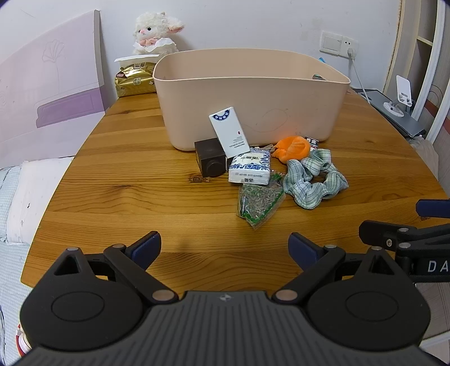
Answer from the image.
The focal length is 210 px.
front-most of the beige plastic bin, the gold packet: beige plastic bin
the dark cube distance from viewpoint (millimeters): 256
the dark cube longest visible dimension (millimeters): 52
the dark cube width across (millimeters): 35
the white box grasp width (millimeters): 32
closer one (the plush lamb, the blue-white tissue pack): blue-white tissue pack
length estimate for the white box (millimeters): 59
